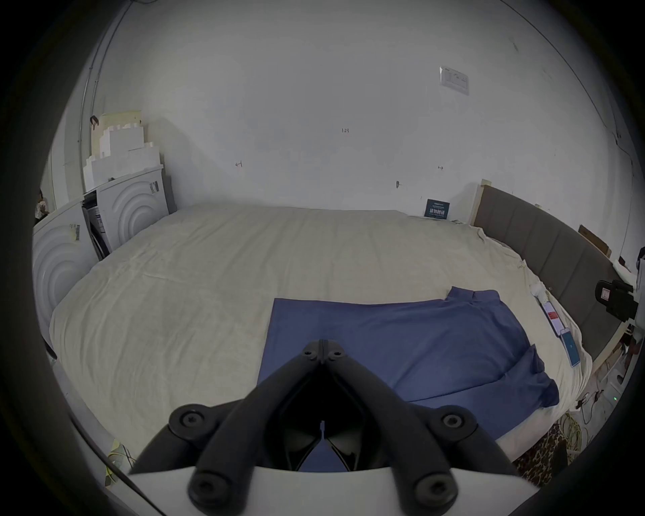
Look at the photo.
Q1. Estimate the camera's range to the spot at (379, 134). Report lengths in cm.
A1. 88.6 centimetres.

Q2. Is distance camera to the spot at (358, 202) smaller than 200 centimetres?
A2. Yes.

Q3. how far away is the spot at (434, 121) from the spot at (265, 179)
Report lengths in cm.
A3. 108.3 centimetres.

